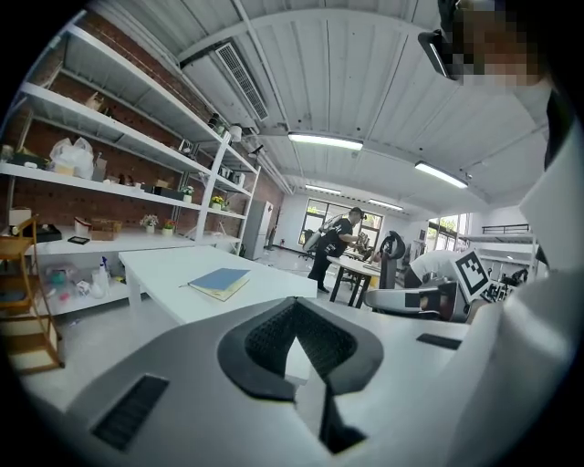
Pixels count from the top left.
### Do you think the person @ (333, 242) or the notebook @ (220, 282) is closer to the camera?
The notebook.

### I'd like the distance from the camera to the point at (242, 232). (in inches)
~95.2 in.

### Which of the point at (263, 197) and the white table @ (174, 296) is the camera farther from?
The point at (263, 197).

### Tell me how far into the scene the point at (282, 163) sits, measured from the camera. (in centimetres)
~394.7 cm.

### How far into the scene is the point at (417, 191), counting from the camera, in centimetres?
~299.5 cm.

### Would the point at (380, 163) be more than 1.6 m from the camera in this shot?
Yes.

